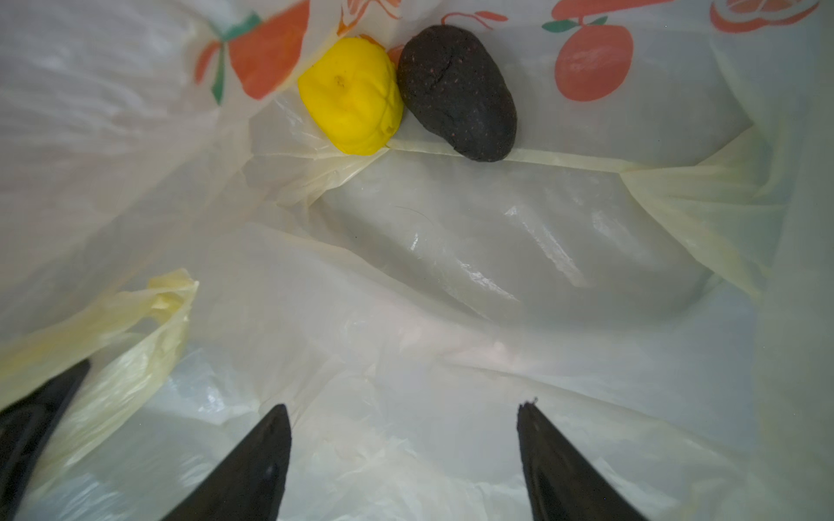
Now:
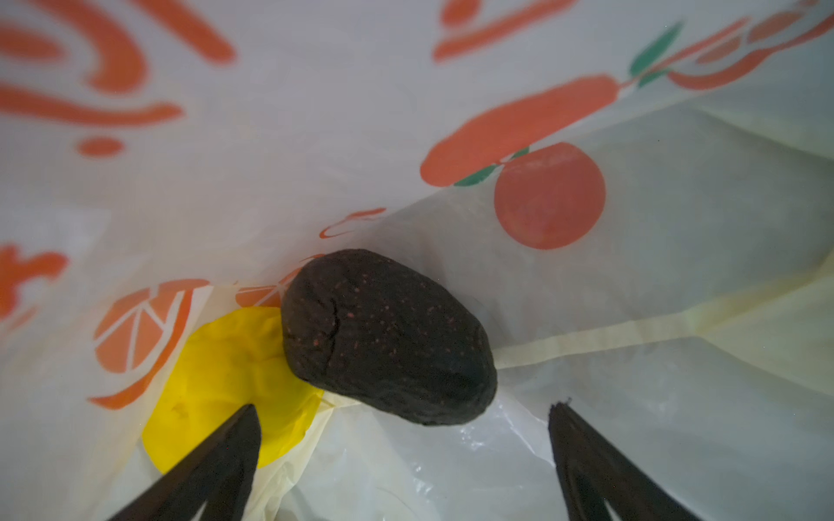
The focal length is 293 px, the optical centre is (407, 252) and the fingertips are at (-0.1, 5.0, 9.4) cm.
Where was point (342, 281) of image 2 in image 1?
[462, 40]
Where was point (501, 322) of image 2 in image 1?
[522, 130]
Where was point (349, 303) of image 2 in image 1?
[462, 54]
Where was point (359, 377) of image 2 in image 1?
[449, 100]
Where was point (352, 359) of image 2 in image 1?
[450, 88]
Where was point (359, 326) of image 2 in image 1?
[463, 70]
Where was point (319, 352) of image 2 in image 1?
[431, 77]
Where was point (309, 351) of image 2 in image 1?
[424, 74]
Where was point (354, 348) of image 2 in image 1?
[454, 82]
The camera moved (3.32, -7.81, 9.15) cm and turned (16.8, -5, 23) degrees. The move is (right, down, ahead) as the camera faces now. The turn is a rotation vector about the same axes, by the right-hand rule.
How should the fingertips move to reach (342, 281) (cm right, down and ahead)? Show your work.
Match in image 1: (462, 40)
Lens distortion: small, but non-square pixels can throw off triangulation
Estimated depth ≈ 11.2 cm
Right of the camera = (x - centre x) × depth / focal length = (342 - 407) × 11.2 / 293 = -2.5 cm
Down from the camera = (y - centre y) × depth / focal length = (281 - 252) × 11.2 / 293 = 1.1 cm
Offset = (right, down, depth) - fingertips = (-2.5, 1.1, 11.2) - (-0.1, 5.0, 9.4) = (-2.4, -3.9, 1.8) cm
Between the fingers? no
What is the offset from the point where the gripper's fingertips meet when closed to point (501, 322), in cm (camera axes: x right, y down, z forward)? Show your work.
Match in image 1: (522, 130)
Lens distortion: small, but non-square pixels can throw off triangulation
Estimated depth ≈ 13.3 cm
Right of the camera ≈ 4.3 cm
Down from the camera ≈ 3.0 cm
Offset = (right, down, depth) - fingertips = (4.3, 3.0, 13.3) - (-0.1, 5.0, 9.4) = (4.4, -2.0, 3.9) cm
Between the fingers? no
